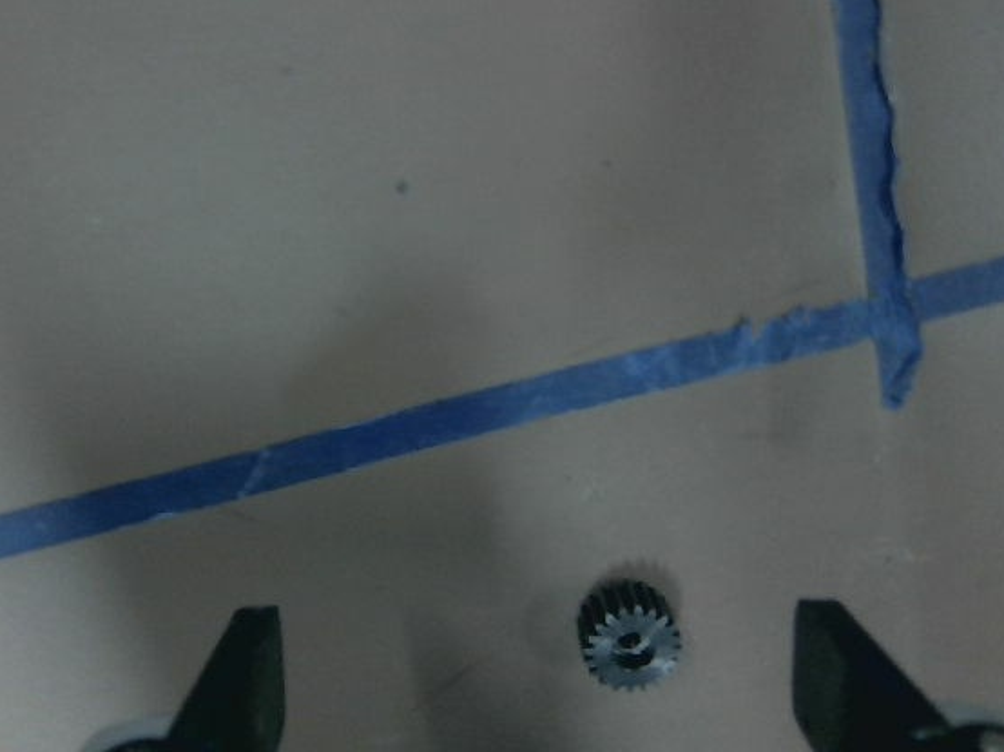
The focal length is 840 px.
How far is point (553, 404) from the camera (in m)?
0.180
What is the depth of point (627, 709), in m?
0.200
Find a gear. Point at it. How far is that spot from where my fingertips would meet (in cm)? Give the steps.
Where the fingertips would meet: pixel (532, 621), depth ≈ 16.0 cm
Gear: pixel (629, 635), depth ≈ 18.9 cm
Ahead = object depth - fingertip depth = 18.9 - 16.0 = 2.9 cm
Right of the fingertips ≈ 2.4 cm
Down from the fingertips ≈ 1.3 cm
Distance = √(ahead² + right² + down²) = √(2.9² + 2.4² + 1.3²) = 4.0 cm
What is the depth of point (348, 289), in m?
0.173
